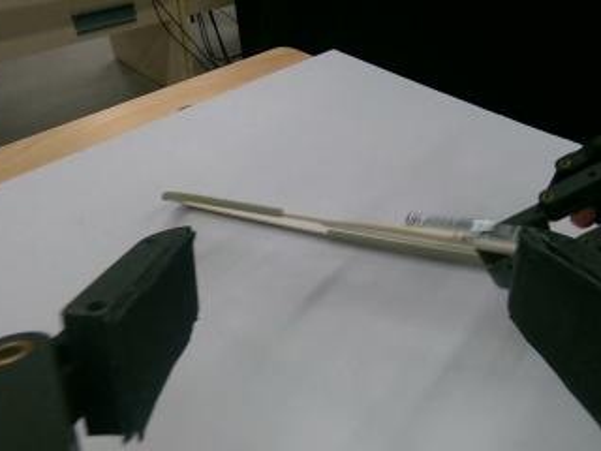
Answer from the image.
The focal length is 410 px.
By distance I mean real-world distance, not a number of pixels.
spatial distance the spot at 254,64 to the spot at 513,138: 0.38 meters
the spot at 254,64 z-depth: 0.61 meters
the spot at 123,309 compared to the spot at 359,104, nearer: the spot at 123,309
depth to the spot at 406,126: 0.47 meters
